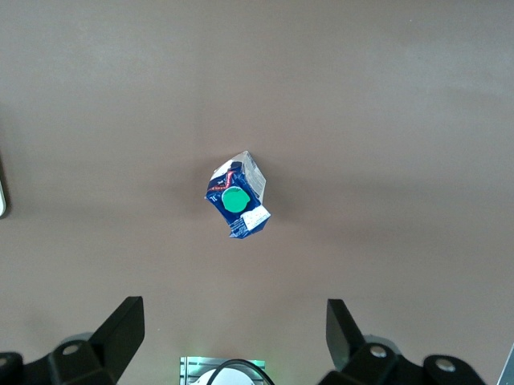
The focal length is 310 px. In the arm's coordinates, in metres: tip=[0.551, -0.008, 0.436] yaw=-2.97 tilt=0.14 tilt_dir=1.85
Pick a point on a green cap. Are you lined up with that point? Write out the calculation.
Green cap: pixel (234, 198)
Going straight down, the gripper lands at: (245, 194)
Error right in the image ≈ -0.013 m
Error up in the image ≈ -0.005 m
Image right, in the arm's axes = (cos(yaw), sin(yaw)) = (cos(-2.97), sin(-2.97)) = (-0.985, -0.171)
Image up, in the arm's axes = (-sin(yaw), cos(yaw)) = (0.171, -0.985)
Move = error right × image right + error up × image up = -0.013 × (-0.985, -0.171) + (-0.005) × (0.171, -0.985) = (0.012, 0.007) m
Target = tip + move = (0.551, -0.008) + (0.012, 0.007) = (0.563, -0.001) m
Length of the move = √(0.012² + 0.007²) = 0.014 m
Lined up (within 0.02 m)? 0.014 < 0.02, so yes
